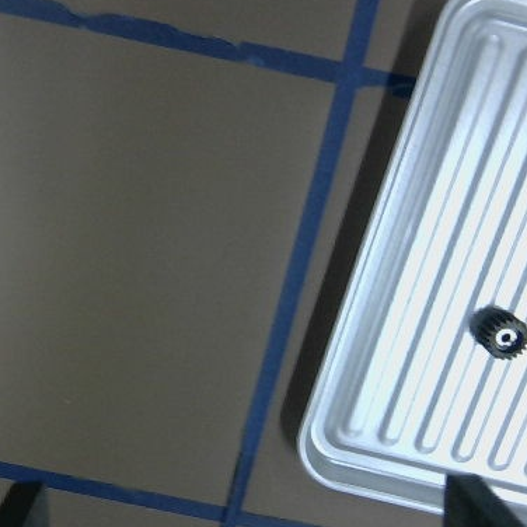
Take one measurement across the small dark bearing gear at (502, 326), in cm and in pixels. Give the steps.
True size: about 2.0 cm
Edge pixels: (485, 346), (513, 315)
Apparent size = sqrt((513 - 485)^2 + (346 - 315)^2) = 42 px
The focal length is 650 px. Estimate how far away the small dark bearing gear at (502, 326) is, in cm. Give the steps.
Depth = focal length * true size / apparent size = 650 * 2.0 / 42 = 31.0 cm
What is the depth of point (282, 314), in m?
0.327
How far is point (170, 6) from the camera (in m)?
0.292
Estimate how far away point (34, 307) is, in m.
0.331
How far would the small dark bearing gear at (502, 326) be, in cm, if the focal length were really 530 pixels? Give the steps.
Depth = focal length * true size / apparent size = 530 * 2.0 / 42 = 25.2 cm
